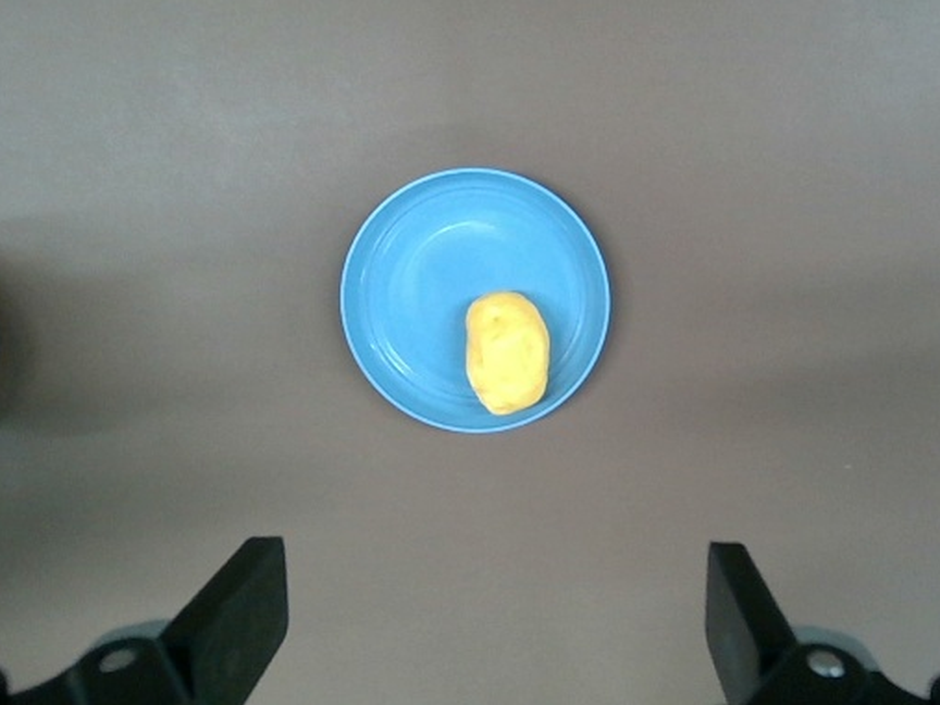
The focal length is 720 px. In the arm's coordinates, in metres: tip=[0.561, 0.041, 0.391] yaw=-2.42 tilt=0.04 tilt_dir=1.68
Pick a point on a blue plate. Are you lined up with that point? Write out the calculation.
Blue plate: pixel (461, 235)
Spot straight below the gripper: (541, 300)
Offset right in the image: about -0.059 m
Offset up in the image: about 0.049 m
Image right, in the arm's axes = (cos(yaw), sin(yaw)) = (cos(-2.42), sin(-2.42)) = (-0.751, -0.661)
Image up, in the arm's axes = (-sin(yaw), cos(yaw)) = (0.661, -0.751)
Move = offset right * image right + offset up * image up = -0.059 * (-0.751, -0.661) + 0.049 * (0.661, -0.751) = (0.077, 0.002) m
Target = tip + move = (0.561, 0.041) + (0.077, 0.002) = (0.638, 0.043) m
Distance to move = sqrt(0.077^2 + 0.002^2) = 0.077 m
Lined up (within 0.02 m)? 0.077 >= 0.02, so no
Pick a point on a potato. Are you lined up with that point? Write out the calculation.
Potato: pixel (506, 328)
Spot straight below the gripper: (541, 300)
Offset right in the image: about -0.025 m
Offset up in the image: about -0.014 m
Image right, in the arm's axes = (cos(yaw), sin(yaw)) = (cos(-2.42), sin(-2.42)) = (-0.751, -0.661)
Image up, in the arm's axes = (-sin(yaw), cos(yaw)) = (0.661, -0.751)
Move = offset right * image right + offset up * image up = -0.025 * (-0.751, -0.661) + (-0.014) * (0.661, -0.751) = (0.010, 0.027) m
Target = tip + move = (0.561, 0.041) + (0.010, 0.027) = (0.571, 0.068) m
Distance to move = sqrt(0.010^2 + 0.027^2) = 0.029 m
Lined up (within 0.02 m)? 0.029 >= 0.02, so no
